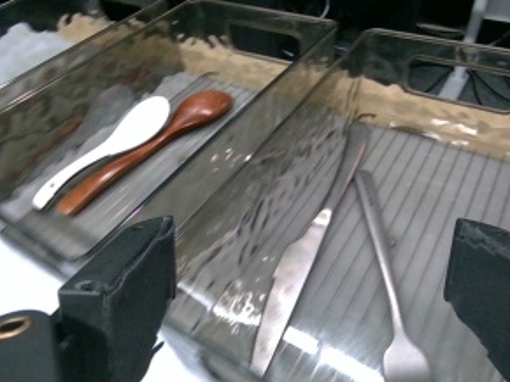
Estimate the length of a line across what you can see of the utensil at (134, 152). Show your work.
Physical size ≈ 17.1 cm
Opposite edges: (58, 204), (224, 93)
Size in pixels = sqrt((224 - 58)^2 + (204 - 93)^2) = 200 px
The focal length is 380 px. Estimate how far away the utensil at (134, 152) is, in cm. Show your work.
Depth = focal length * physical size / size in pixels = 380 * 17.1 / 200 = 32.5 cm
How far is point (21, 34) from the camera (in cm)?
40.8
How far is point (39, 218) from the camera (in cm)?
28.8
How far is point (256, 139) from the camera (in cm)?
24.9
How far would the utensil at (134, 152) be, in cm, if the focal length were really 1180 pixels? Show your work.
Depth = focal length * physical size / size in pixels = 1180 * 17.1 / 200 = 100.9 cm
